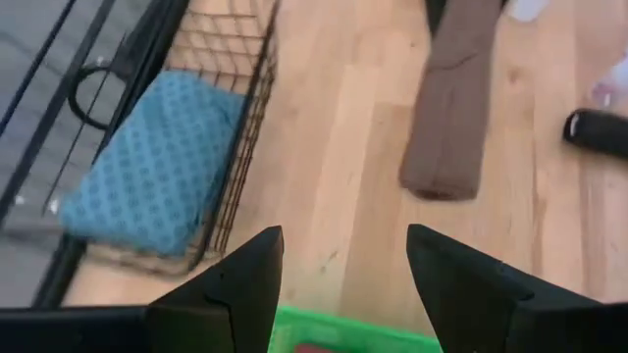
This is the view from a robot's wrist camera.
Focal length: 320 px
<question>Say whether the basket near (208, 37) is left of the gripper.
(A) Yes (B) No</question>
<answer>(A) Yes</answer>
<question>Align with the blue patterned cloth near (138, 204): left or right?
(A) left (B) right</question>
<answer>(A) left</answer>
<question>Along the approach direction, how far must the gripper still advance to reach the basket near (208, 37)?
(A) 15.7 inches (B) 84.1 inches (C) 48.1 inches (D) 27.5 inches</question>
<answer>(A) 15.7 inches</answer>
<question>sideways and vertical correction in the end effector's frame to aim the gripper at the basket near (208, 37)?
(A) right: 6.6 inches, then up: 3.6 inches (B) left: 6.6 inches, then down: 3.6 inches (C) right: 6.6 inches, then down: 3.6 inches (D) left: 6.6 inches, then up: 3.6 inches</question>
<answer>(D) left: 6.6 inches, then up: 3.6 inches</answer>
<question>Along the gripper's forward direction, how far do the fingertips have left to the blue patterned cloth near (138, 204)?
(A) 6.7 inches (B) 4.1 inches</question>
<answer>(A) 6.7 inches</answer>
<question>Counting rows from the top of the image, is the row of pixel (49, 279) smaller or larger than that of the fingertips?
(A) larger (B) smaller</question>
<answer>(A) larger</answer>
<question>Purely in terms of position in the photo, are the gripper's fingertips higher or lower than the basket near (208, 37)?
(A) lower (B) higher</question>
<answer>(A) lower</answer>
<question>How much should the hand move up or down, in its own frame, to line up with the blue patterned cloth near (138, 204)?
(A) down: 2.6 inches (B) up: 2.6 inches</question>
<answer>(A) down: 2.6 inches</answer>
